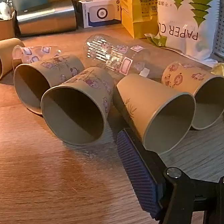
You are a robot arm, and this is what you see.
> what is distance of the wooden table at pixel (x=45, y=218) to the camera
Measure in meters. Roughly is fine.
0.16 m.
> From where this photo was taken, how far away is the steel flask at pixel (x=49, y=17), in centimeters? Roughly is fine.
45 cm.
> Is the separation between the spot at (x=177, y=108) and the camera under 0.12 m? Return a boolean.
False
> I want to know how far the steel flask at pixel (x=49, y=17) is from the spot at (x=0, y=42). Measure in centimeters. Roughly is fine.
20 cm.
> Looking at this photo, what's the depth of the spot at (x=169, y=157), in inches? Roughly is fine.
9 in.
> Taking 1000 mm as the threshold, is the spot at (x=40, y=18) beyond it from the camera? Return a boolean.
False
